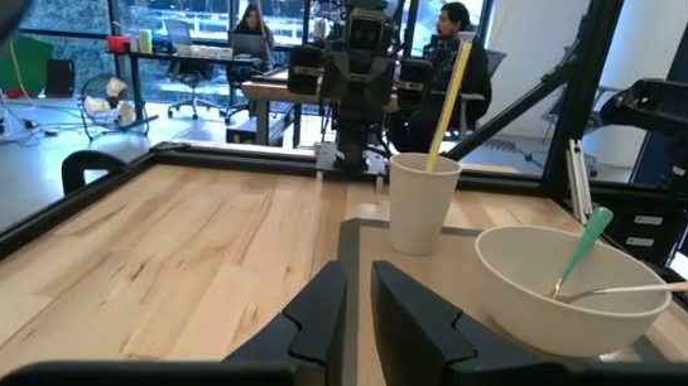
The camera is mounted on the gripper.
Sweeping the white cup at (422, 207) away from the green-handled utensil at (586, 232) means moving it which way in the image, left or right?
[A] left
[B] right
[A]
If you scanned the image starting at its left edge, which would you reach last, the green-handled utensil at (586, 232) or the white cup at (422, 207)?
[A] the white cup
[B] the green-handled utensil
[B]
